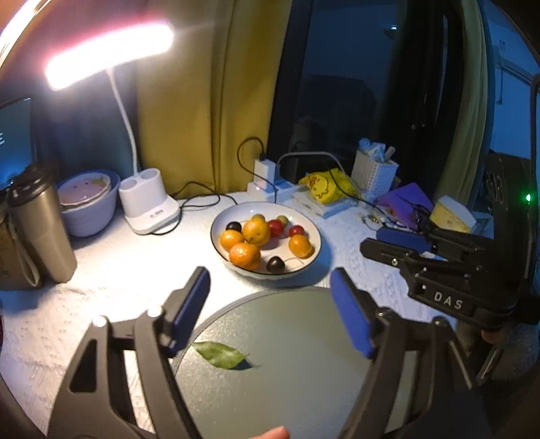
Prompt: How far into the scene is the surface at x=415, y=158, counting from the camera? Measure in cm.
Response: I'd say 85.2 cm.

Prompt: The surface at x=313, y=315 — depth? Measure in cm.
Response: Around 24.2 cm.

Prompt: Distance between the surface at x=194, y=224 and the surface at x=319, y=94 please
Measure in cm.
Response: Around 47.2 cm, point to point.

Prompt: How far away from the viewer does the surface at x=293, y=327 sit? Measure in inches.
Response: Somewhere near 8.9 in.

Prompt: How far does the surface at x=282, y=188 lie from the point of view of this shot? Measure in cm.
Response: 46.7 cm, roughly.

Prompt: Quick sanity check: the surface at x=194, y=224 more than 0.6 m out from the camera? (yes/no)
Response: No

